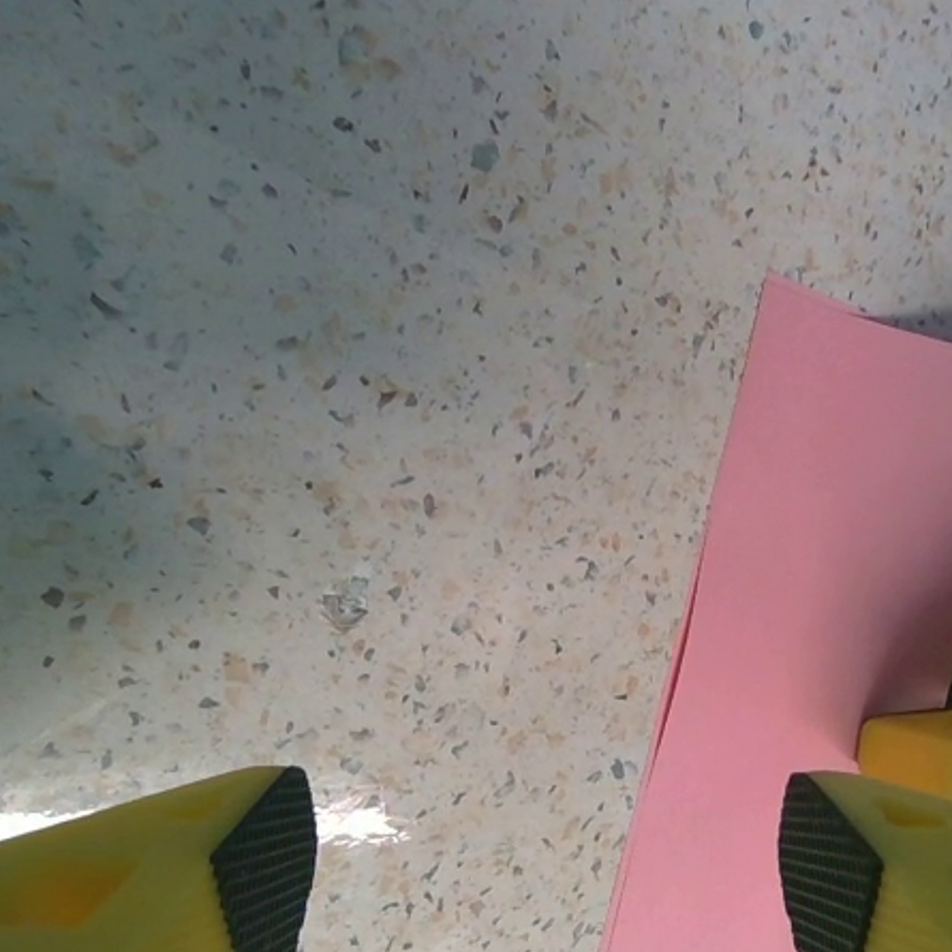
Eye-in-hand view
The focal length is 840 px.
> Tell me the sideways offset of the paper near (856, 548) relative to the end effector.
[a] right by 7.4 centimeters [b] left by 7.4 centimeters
a
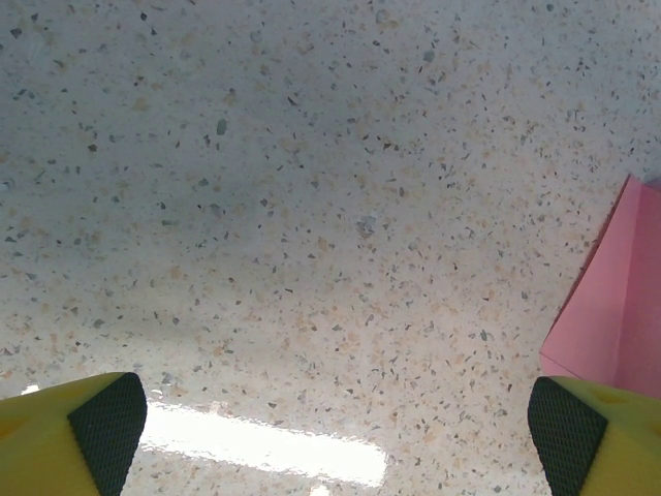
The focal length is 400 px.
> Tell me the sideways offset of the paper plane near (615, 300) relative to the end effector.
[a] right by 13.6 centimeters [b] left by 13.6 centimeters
a
